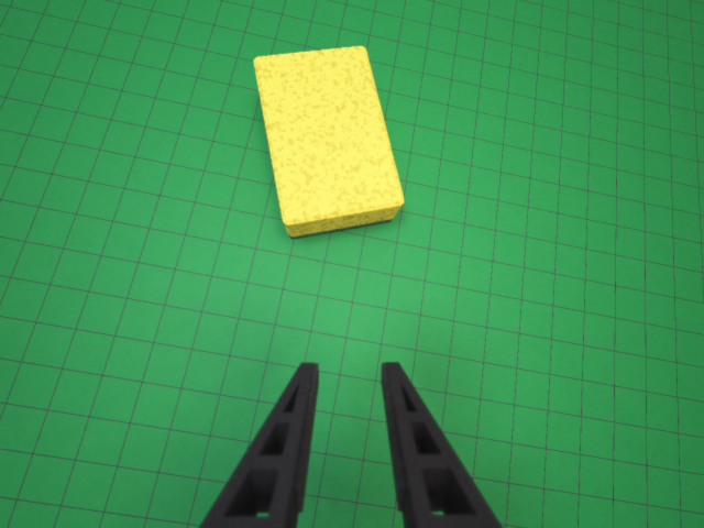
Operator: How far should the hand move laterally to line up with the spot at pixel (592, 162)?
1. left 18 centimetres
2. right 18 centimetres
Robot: 2
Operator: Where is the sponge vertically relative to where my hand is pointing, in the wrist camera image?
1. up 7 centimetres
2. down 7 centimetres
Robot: 1
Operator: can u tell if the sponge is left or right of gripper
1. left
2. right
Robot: 1
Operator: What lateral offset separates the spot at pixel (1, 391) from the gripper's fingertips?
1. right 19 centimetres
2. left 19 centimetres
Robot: 2
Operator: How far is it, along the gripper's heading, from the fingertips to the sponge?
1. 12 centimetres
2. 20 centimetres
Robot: 1
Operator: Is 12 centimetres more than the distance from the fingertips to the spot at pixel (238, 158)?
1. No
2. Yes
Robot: 1
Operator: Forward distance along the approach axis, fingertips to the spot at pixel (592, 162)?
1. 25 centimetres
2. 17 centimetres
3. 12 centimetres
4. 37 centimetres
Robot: 2
